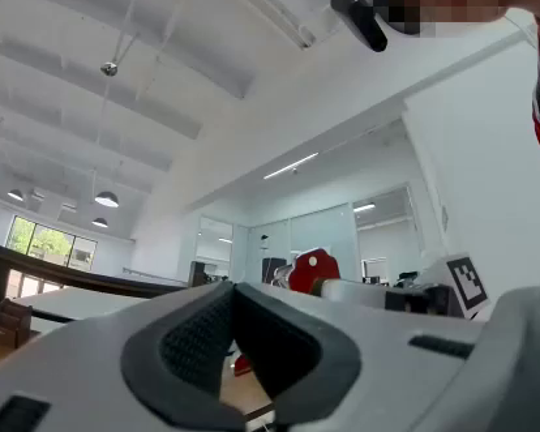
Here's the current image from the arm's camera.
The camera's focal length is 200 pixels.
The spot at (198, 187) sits 2.91 m from the camera.
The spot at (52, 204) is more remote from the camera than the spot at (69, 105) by 1.72 m.
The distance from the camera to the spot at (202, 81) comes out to 2.37 m.
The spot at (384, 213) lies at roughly 5.14 m from the camera.
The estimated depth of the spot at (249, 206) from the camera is 4.84 m.
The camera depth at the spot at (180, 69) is 2.10 m.
